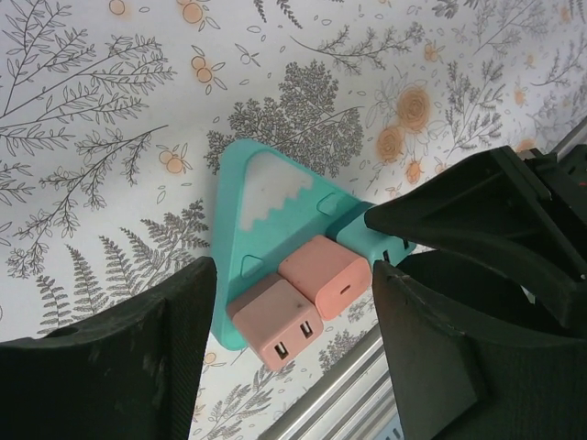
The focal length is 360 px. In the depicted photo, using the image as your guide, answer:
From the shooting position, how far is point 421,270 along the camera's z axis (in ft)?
0.741

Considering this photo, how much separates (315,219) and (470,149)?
218mm

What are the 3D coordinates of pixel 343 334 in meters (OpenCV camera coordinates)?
(0.047, 0.101, 0.318)

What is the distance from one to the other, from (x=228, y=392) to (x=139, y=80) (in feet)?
0.750

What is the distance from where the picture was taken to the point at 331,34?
10.62 inches

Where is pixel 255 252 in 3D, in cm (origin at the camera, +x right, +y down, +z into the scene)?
(-2.1, 2.0, 22.4)

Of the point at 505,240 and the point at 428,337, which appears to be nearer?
the point at 428,337

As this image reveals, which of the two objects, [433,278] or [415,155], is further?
[415,155]

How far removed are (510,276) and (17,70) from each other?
0.263 meters

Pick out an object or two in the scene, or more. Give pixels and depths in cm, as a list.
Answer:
- pink plug (276, 325): 19.6 cm
- aluminium rail (339, 385): 32.7 cm
- salmon plug (326, 275): 21.1 cm

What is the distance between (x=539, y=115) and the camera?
408 millimetres

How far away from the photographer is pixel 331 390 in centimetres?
32.3

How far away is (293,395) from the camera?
0.303m

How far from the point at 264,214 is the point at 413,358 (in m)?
0.138

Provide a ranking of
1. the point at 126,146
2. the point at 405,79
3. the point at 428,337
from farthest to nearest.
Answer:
1. the point at 405,79
2. the point at 126,146
3. the point at 428,337

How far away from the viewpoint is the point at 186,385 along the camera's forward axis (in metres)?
0.110

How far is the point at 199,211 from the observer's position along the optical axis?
24.3cm

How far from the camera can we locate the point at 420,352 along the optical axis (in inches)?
3.51
